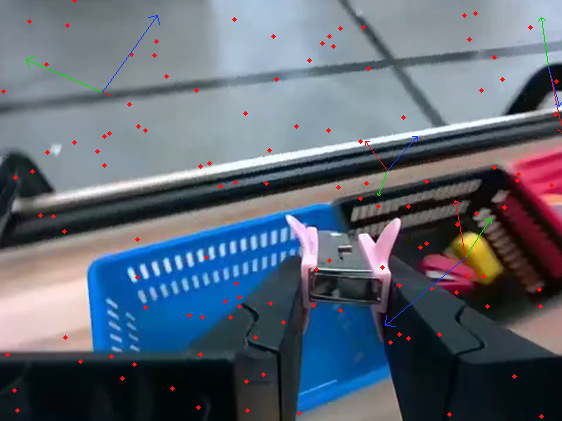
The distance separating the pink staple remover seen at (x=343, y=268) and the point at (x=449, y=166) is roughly 0.33 meters.
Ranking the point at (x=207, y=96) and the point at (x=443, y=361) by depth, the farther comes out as the point at (x=207, y=96).
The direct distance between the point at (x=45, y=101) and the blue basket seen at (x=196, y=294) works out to 1.75 meters.
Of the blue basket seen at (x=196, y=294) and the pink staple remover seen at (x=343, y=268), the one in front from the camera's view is the pink staple remover.
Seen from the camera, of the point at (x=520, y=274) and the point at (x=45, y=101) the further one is the point at (x=45, y=101).
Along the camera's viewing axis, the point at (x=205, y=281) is 0.27 meters out.
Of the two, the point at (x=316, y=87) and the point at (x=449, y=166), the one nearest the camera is the point at (x=449, y=166).
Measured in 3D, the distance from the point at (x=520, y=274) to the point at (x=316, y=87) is 1.68 meters.
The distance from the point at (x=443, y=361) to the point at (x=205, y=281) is 0.22 meters.
